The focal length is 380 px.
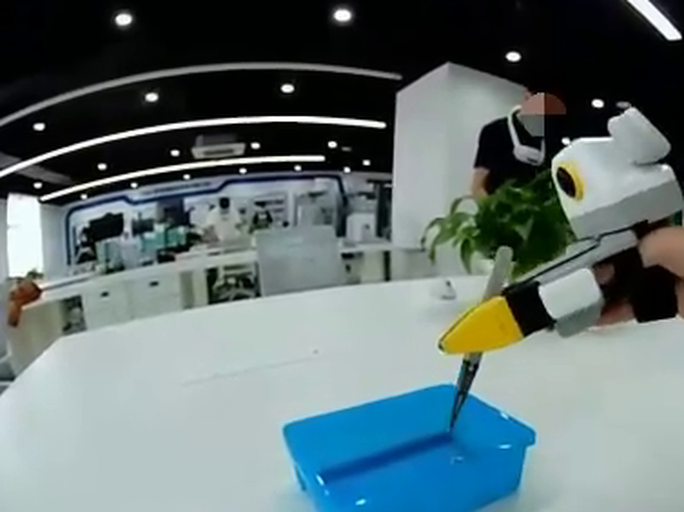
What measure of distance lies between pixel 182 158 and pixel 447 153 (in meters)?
3.79

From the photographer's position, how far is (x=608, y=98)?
9.869 ft

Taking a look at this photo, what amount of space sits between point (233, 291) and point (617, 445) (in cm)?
443.0

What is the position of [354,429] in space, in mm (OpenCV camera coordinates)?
(7, 143, 296)

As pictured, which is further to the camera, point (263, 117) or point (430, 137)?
point (263, 117)

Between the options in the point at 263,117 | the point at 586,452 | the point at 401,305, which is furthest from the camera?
the point at 263,117

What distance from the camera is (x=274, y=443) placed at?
1.134ft

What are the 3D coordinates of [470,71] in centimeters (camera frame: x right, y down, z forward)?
(96.1, -164.7, 291.9)

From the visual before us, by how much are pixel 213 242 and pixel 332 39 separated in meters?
2.98

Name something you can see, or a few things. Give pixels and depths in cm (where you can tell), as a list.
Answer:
- container (403, 469): 28.1 cm
- tweezers (465, 391)

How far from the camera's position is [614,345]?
55.1 cm

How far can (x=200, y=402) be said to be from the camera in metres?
0.45

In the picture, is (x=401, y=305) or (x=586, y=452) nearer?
(x=586, y=452)

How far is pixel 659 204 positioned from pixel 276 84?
4.42 m

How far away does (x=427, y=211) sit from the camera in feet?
10.35

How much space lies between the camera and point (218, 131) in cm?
503.4

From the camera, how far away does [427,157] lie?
3173mm

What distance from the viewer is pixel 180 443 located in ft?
1.16
